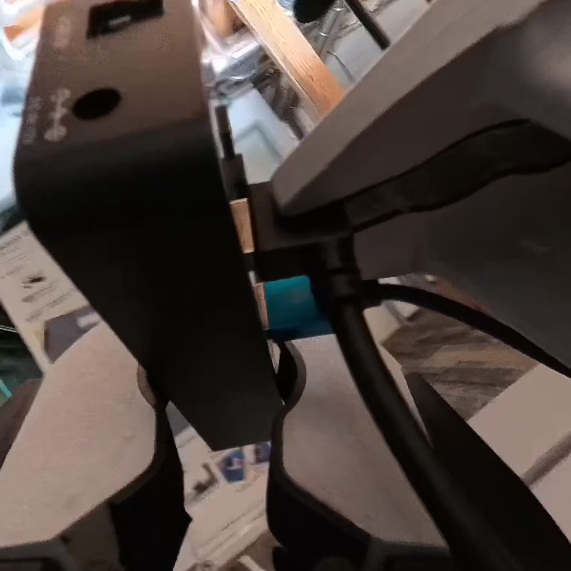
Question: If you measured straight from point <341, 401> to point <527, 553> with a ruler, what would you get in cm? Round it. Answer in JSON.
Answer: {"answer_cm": 4}

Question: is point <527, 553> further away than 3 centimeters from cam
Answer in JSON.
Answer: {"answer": true}

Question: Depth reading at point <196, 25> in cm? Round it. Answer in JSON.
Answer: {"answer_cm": 6}

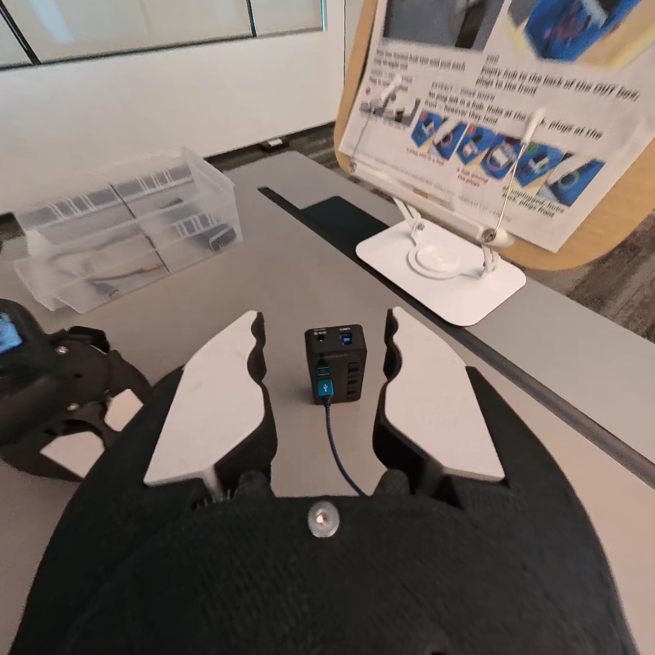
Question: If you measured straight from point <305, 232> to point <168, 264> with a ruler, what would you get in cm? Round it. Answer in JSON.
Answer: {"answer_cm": 23}

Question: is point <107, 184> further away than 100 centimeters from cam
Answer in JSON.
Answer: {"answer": false}

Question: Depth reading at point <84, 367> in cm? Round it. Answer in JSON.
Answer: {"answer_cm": 20}

